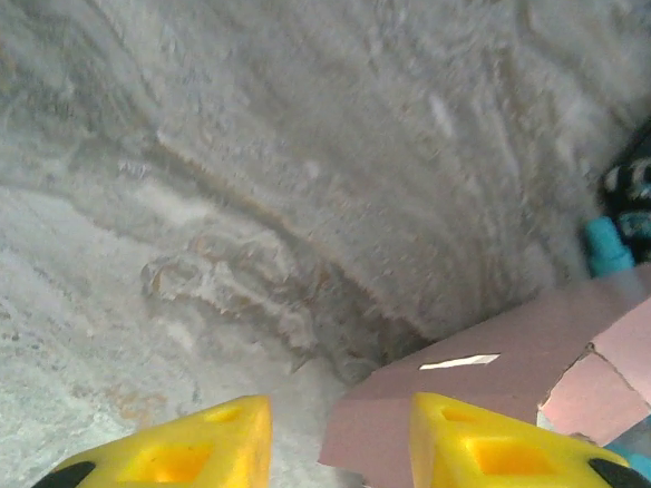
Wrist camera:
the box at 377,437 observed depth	19 centimetres
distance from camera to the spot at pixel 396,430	18 centimetres
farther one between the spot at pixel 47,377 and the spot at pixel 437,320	the spot at pixel 437,320
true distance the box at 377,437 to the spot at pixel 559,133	32 centimetres
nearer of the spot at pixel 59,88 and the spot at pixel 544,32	the spot at pixel 59,88
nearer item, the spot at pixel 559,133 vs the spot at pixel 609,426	the spot at pixel 609,426
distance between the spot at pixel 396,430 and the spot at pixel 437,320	14 centimetres
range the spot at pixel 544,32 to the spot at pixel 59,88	37 centimetres
